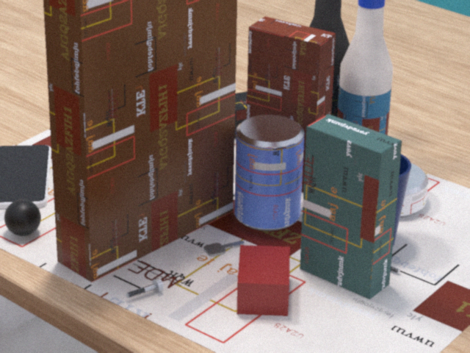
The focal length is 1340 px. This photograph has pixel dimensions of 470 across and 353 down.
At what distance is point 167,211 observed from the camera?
143.0 cm

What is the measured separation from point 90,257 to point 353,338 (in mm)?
280

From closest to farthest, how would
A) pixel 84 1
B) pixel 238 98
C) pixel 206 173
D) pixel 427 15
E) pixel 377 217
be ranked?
pixel 84 1, pixel 377 217, pixel 206 173, pixel 238 98, pixel 427 15

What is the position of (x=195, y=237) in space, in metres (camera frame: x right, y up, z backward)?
(-0.043, -0.067, -1.464)

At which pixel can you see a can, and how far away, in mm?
(269,172), 1439 mm

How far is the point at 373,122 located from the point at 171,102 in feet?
0.912

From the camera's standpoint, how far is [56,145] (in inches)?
52.83

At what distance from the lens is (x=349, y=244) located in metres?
1.353

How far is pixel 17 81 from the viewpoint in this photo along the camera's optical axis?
1808 millimetres

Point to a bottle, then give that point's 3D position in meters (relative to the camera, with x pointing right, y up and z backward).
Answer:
(366,71), at (0.148, 0.118, -1.507)

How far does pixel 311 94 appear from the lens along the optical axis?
149.1 cm

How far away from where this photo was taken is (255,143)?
4.687 ft

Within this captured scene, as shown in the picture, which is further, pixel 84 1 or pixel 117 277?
pixel 117 277

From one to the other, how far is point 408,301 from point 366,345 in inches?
3.54

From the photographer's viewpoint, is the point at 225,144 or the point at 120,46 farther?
the point at 225,144

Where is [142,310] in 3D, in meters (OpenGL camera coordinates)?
(-0.092, -0.134, -1.340)

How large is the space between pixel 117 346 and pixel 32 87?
0.592 meters

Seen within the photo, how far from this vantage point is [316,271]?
1.397 m

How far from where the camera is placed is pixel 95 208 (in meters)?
1.346
